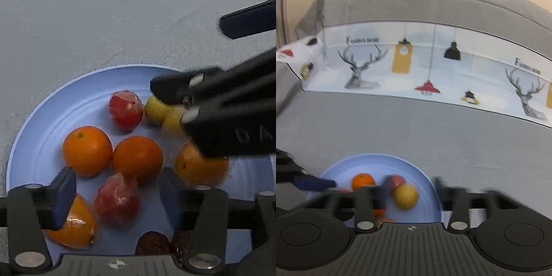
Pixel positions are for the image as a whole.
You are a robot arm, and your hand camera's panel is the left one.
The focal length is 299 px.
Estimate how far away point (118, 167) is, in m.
0.195
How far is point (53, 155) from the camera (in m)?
0.219
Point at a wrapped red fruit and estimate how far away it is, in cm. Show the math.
Pixel: (118, 200)
Edge pixels: (96, 209), (137, 190)
Size in pixels = √((137 − 96)² + (209 − 190)²) = 45 px
Physical size ≈ 2.8 cm
Distance = focal length × physical size / size in pixels = 299 × 2.8 / 45 = 18.6 cm
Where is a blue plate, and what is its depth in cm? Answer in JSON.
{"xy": [32, 130], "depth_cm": 21.9}
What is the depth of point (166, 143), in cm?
22.8
